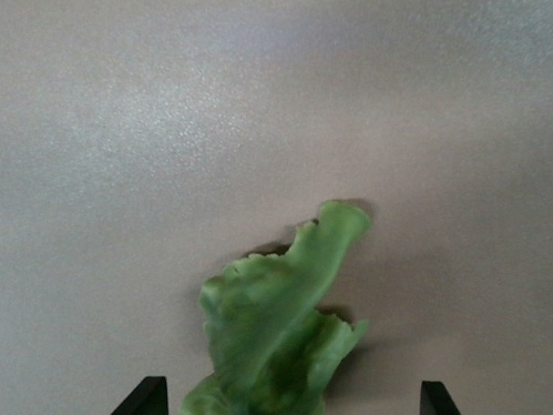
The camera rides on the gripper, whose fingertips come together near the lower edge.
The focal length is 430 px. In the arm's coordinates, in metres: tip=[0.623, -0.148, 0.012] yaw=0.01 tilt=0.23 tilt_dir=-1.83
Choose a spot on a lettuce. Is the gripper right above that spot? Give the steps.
Lettuce: at (275, 367)
Going straight down, the gripper lands at: (294, 401)
Offset right in the image ≈ -0.006 m
Offset up in the image ≈ 0.019 m
Image right, in the arm's axes = (cos(yaw), sin(yaw)) = (cos(0.01), sin(0.01)) = (1.000, 0.010)
Image up, in the arm's axes = (-sin(yaw), cos(yaw)) = (-0.010, 1.000)
Move = offset right × image right + offset up × image up = -0.006 × (1.000, 0.010) + 0.019 × (-0.010, 1.000) = (-0.006, 0.019) m
Target = tip + move = (0.623, -0.148) + (-0.006, 0.019) = (0.617, -0.129) m
Distance to move = √((-0.006)² + 0.019²) = 0.01992 m
Lined up (within 0.02 m)? 0.01992 < 0.02, so yes
